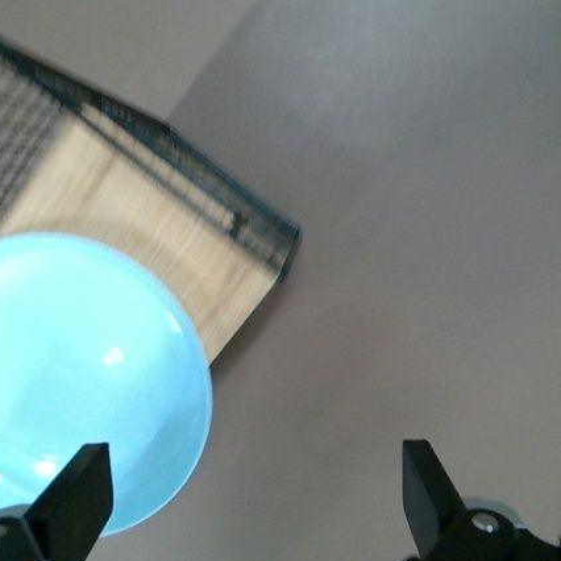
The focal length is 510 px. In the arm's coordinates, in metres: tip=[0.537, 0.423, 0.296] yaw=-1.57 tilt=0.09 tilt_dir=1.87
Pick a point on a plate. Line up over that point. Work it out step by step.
Plate: pixel (50, 369)
Spot straight below the gripper: (302, 285)
Error right in the image ≈ -0.145 m
Error up in the image ≈ -0.021 m
Image right, in the arm's axes = (cos(yaw), sin(yaw)) = (cos(-1.57), sin(-1.57)) = (0.001, -1.000)
Image up, in the arm's axes = (-sin(yaw), cos(yaw)) = (1.000, 0.001)
Move = error right · image right + error up · image up = -0.145 · (0.001, -1.000) + (-0.021) · (1.000, 0.001) = (-0.021, 0.145) m
Target = tip + move = (0.537, 0.423) + (-0.021, 0.145) = (0.516, 0.568) m
Length of the move = √((-0.021)² + 0.145²) = 0.147 m
Lined up already (within 0.02 m)? 0.147 ≥ 0.02, so no
